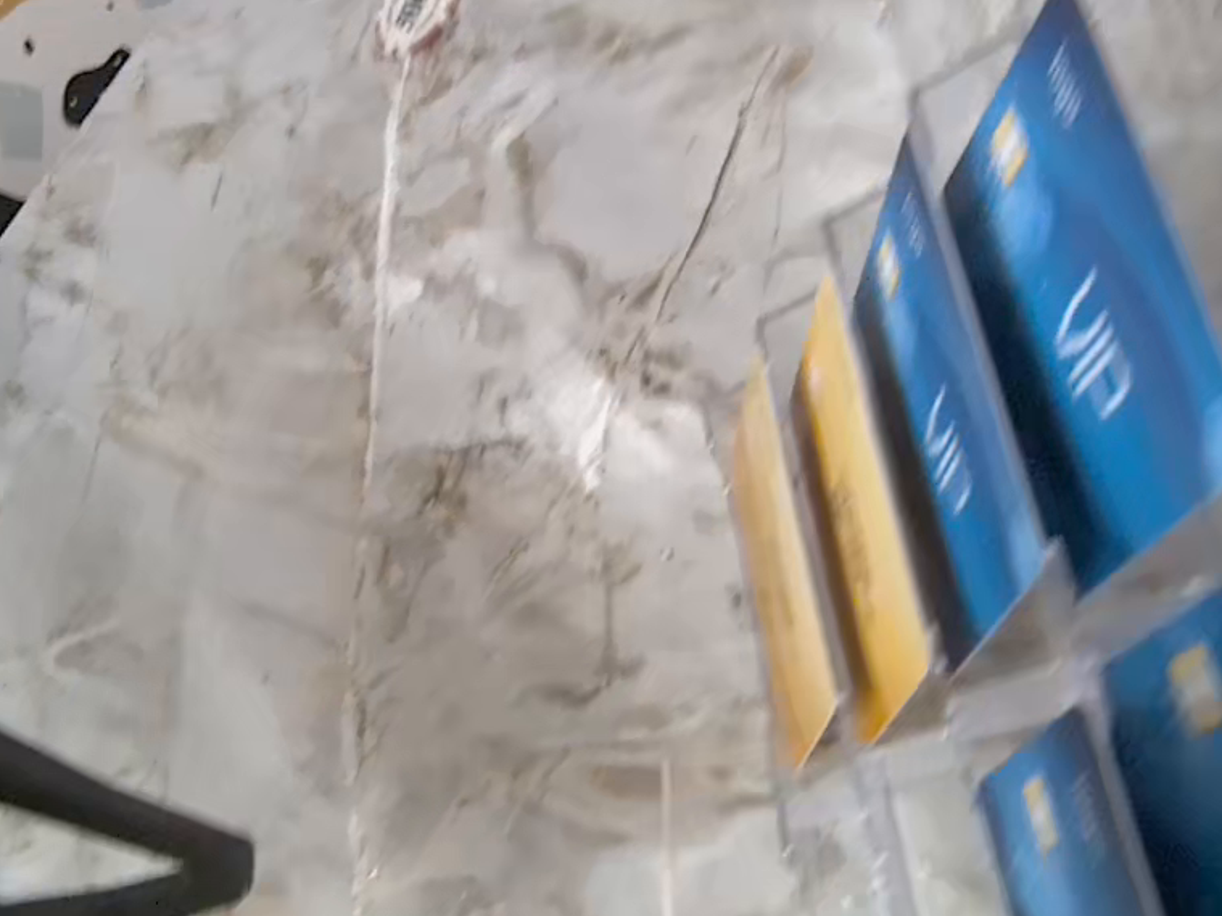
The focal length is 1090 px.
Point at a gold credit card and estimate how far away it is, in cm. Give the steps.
Location: (884, 609)
Edge pixels: (822, 288), (901, 713)
Size in the image = sqrt((901 - 822)^2 + (713 - 288)^2) = 432 px
Actual size ≈ 8.8 cm
Distance = focal length * actual size / size in the image = 1090 * 8.8 / 432 = 22.2 cm
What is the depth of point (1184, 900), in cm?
15.9
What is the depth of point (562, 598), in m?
0.32
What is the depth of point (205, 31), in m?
0.50
